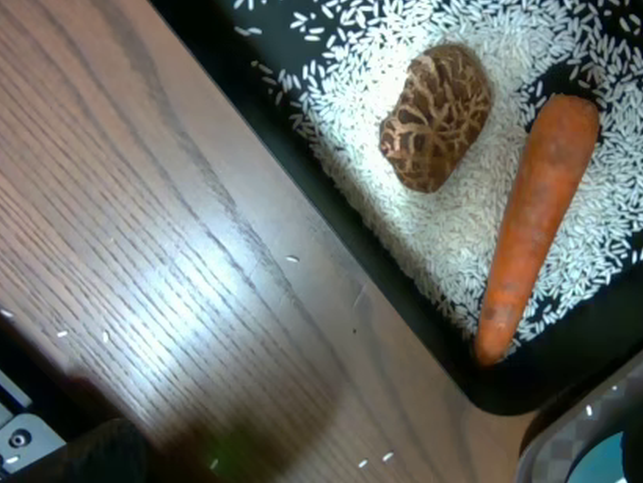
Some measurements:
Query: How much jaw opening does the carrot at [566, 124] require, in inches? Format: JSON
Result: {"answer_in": 0.9}
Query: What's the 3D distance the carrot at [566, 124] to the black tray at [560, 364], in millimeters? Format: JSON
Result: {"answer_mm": 114}
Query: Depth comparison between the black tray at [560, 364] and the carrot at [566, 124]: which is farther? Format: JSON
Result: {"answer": "black tray"}
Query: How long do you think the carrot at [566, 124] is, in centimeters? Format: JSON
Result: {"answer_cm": 13.0}
